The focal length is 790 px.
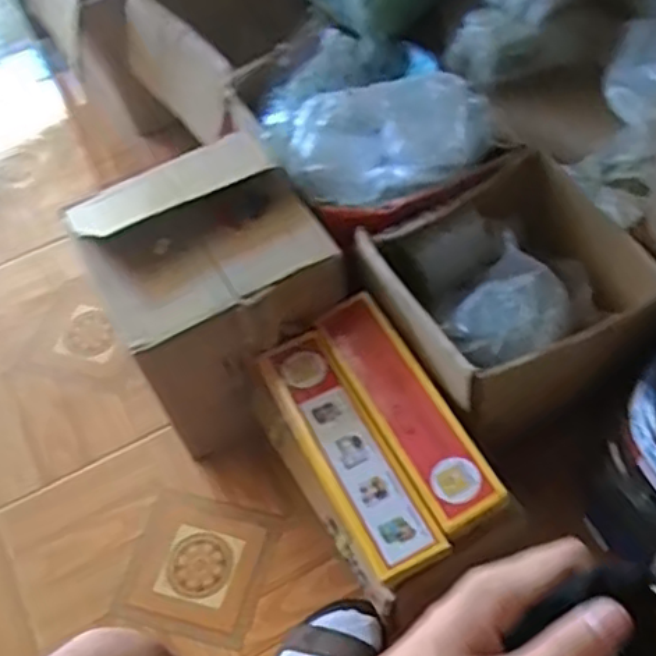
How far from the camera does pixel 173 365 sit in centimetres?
87.1

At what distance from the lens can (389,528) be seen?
782 millimetres

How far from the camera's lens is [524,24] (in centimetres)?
105.4

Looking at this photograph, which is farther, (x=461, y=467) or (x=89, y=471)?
(x=89, y=471)

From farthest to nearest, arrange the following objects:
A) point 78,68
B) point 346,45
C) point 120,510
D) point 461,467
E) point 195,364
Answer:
point 78,68 > point 346,45 > point 120,510 > point 195,364 > point 461,467

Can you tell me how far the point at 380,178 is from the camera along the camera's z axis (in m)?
0.955

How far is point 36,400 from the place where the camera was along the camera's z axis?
1.141m

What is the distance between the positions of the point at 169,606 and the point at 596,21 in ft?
3.030

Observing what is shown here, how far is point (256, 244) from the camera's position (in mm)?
927

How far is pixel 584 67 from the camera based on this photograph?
43.20 inches

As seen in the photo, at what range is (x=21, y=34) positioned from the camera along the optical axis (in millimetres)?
1665

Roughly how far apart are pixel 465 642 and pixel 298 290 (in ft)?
2.000

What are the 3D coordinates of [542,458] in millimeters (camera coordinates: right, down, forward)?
(266, 162, 955)

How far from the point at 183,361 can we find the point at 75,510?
11.00 inches

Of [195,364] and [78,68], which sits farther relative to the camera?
[78,68]

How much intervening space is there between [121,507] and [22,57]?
106.8cm

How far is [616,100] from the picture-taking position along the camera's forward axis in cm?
99.8

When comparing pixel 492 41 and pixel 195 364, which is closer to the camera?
pixel 195 364

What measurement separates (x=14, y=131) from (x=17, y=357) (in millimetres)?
672

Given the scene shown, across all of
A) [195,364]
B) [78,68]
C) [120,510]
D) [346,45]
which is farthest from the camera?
[78,68]

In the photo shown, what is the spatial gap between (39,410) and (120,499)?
220 millimetres

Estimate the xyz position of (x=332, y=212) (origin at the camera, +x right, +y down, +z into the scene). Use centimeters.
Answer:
(0.6, -13.6, 94.9)

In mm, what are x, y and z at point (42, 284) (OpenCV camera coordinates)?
(-431, -63, 1242)
